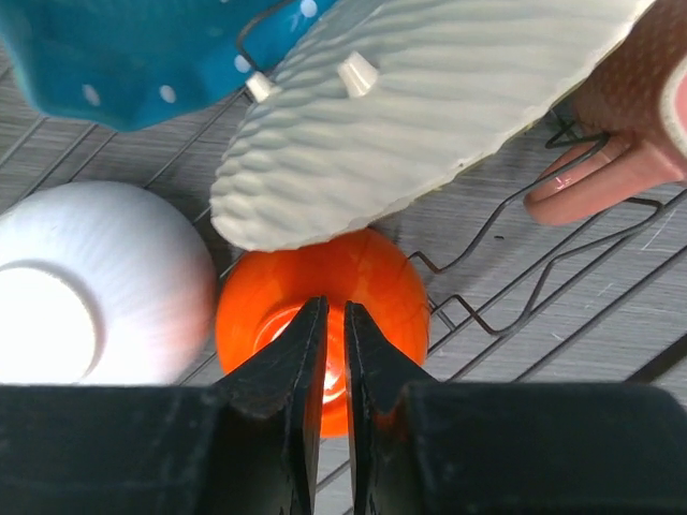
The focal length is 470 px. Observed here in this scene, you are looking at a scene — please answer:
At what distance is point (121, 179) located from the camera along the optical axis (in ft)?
0.871

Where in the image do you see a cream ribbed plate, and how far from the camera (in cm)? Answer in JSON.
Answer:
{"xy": [400, 119], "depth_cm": 11.0}

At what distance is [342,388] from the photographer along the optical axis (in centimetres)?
18.7

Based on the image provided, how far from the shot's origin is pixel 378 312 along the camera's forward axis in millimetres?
198

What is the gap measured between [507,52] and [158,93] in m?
0.146

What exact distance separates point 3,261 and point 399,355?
0.176 meters

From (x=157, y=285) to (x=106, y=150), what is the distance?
10.9 cm

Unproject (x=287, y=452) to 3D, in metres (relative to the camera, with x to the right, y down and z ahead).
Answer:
(-0.008, 0.026, 0.063)

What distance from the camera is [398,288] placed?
0.685 ft

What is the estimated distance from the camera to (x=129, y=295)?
0.636ft

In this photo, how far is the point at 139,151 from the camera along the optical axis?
262mm

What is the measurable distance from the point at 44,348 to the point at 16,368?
1.7cm

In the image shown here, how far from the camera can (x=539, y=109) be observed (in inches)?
3.72

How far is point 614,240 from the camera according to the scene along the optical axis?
264 millimetres

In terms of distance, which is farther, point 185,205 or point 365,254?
point 185,205

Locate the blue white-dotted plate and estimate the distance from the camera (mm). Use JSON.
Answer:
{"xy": [152, 48], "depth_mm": 177}

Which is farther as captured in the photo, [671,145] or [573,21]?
[671,145]

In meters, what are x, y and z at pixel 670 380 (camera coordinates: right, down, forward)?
(0.196, 0.074, 0.276)

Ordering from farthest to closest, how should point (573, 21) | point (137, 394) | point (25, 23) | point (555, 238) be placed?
point (555, 238), point (25, 23), point (573, 21), point (137, 394)
